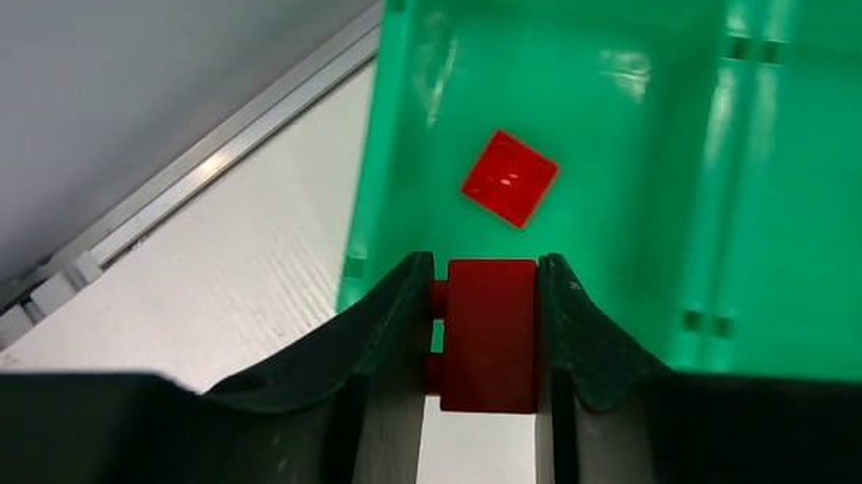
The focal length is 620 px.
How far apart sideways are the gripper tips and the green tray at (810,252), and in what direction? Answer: right 140 millimetres
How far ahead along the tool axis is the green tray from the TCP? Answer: approx. 71 millimetres
